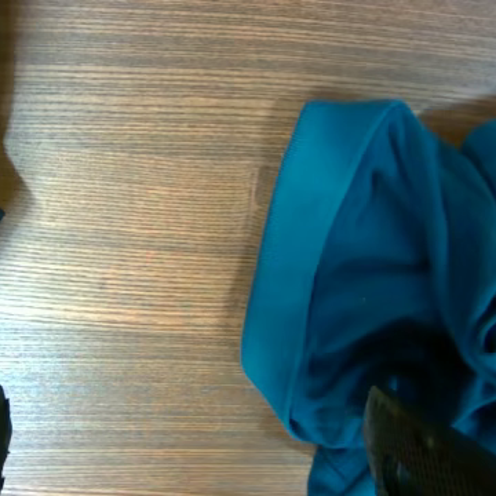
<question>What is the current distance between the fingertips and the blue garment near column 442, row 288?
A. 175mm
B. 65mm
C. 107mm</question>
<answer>A. 175mm</answer>
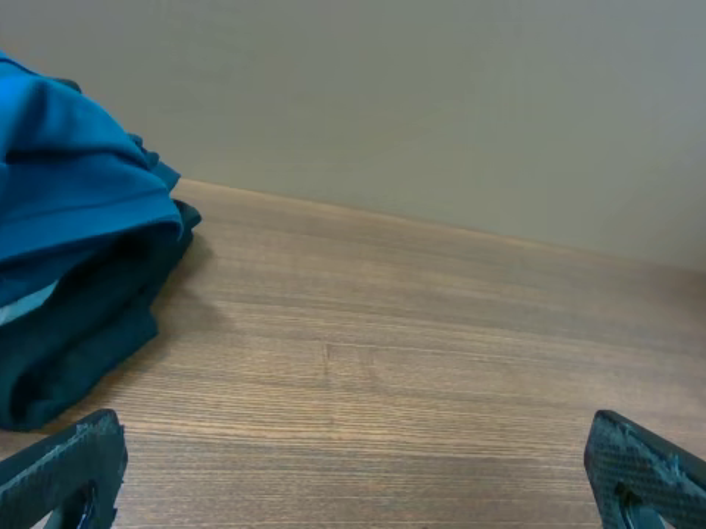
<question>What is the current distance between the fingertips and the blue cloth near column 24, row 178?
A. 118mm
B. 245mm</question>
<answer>B. 245mm</answer>
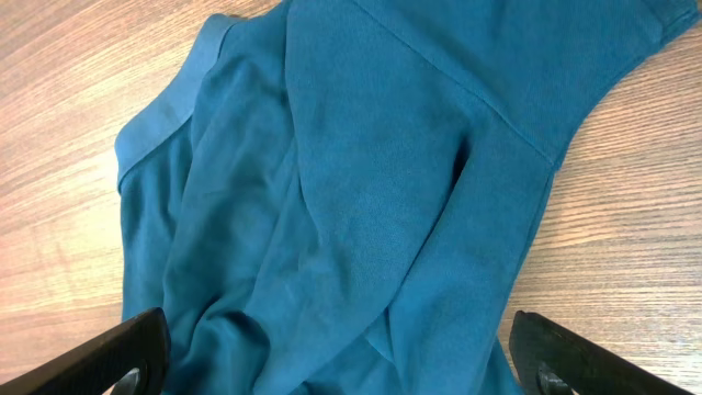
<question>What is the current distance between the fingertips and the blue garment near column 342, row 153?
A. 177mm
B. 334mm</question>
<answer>A. 177mm</answer>
